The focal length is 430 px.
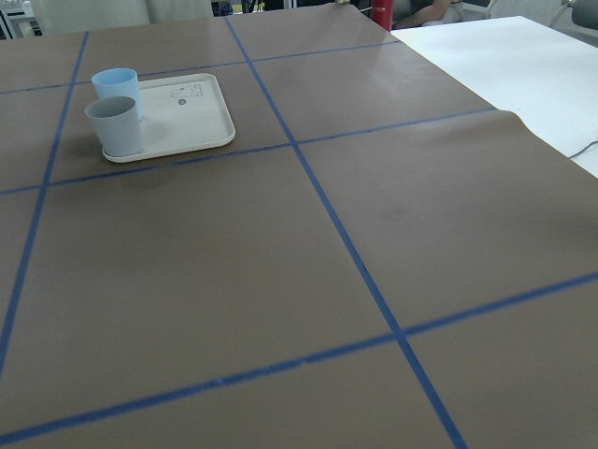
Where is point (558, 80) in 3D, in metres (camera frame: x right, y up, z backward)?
(0.692, 0.381, -1.154)

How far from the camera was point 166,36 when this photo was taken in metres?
1.198

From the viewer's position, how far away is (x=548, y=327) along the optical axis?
44.7 centimetres

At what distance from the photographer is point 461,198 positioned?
0.614m

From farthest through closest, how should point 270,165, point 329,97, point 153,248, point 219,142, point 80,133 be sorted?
point 329,97, point 80,133, point 219,142, point 270,165, point 153,248

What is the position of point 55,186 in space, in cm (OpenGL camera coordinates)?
(-37.6, 5.6, -66.3)

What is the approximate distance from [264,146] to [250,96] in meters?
0.202

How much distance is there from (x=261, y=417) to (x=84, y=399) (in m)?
0.167

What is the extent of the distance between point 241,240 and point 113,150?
298mm

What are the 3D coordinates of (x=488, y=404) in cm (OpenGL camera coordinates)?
(16.9, -16.3, -38.7)

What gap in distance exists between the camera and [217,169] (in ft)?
2.257

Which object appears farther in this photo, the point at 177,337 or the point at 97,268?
the point at 97,268

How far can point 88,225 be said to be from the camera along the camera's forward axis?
591mm

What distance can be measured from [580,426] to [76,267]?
21.91 inches

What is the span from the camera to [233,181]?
0.664 meters

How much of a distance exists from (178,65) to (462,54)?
2.748 feet

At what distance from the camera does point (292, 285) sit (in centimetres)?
50.0

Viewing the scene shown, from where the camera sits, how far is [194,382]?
1.352ft

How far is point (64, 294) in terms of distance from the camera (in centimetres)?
49.9

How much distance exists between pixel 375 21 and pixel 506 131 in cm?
76.1

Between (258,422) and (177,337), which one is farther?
(177,337)

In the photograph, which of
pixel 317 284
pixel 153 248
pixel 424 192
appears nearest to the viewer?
pixel 317 284
